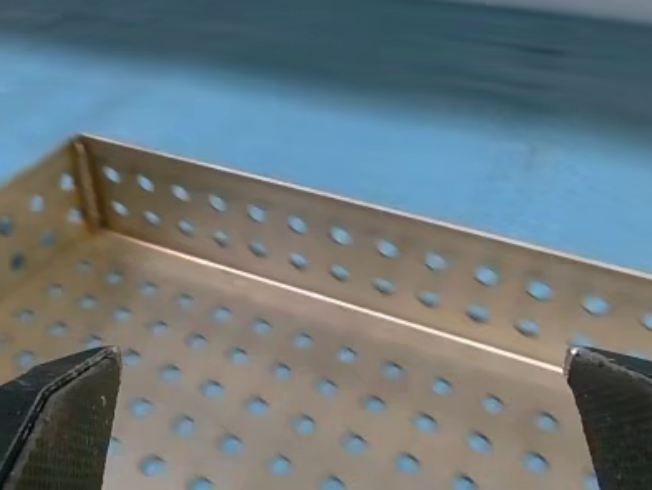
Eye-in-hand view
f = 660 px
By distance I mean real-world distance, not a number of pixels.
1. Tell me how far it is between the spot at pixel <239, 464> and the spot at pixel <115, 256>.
About 0.100 m.
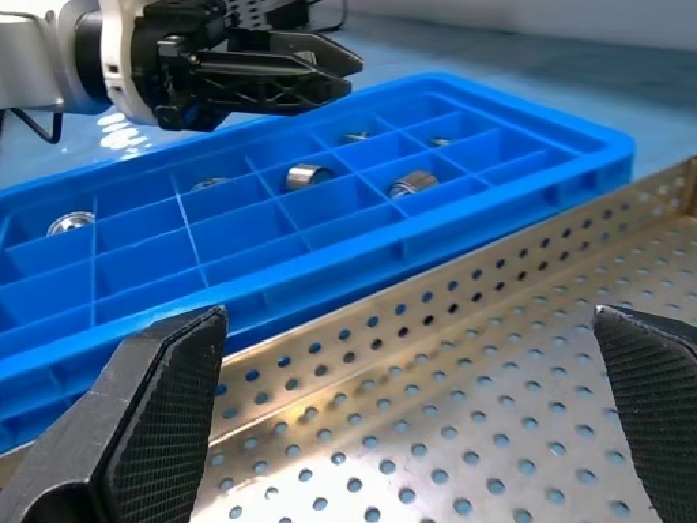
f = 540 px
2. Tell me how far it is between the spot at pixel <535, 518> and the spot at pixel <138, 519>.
About 0.160 m.
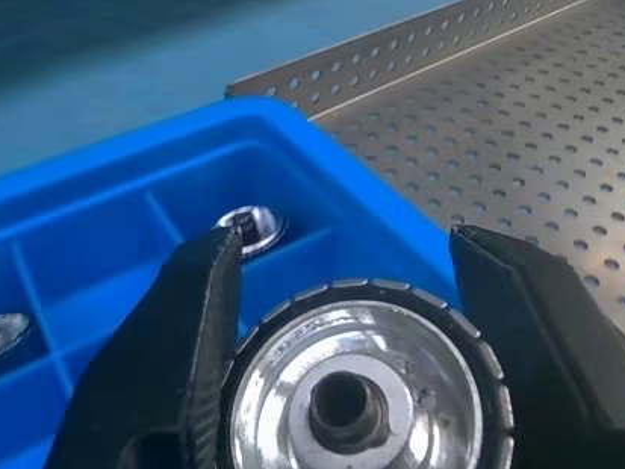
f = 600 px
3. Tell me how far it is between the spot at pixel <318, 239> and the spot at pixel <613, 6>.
About 0.373 m.
